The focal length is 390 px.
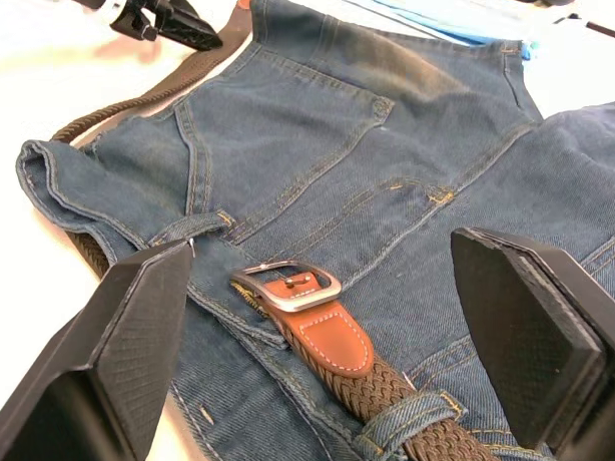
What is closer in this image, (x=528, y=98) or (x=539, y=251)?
(x=539, y=251)

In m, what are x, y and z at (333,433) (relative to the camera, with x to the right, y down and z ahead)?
(0.010, 0.078, 0.150)

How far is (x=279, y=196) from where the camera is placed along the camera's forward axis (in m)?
0.256

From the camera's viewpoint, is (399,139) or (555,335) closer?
(555,335)

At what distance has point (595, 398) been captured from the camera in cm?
5.8

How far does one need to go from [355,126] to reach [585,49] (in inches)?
13.83

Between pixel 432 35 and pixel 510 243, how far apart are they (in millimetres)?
458

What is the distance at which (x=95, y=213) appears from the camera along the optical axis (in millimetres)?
209

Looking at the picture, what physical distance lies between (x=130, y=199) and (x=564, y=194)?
0.955 feet

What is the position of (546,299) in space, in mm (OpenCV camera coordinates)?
(40, 12, 66)

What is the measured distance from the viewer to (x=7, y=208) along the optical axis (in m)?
0.250

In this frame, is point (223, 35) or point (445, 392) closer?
point (445, 392)

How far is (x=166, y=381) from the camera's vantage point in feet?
0.270

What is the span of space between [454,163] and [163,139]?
210 millimetres

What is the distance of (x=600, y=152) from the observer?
31.5cm

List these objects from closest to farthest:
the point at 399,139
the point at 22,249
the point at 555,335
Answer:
the point at 555,335 → the point at 22,249 → the point at 399,139

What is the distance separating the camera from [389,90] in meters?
0.357

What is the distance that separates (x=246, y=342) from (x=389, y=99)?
0.259 meters

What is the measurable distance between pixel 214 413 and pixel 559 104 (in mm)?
400

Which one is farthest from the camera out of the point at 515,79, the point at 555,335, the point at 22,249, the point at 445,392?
the point at 515,79

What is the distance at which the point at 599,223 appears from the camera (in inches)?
10.26

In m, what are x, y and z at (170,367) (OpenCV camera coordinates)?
(-0.030, 0.030, 0.085)

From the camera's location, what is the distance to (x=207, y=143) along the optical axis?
282mm
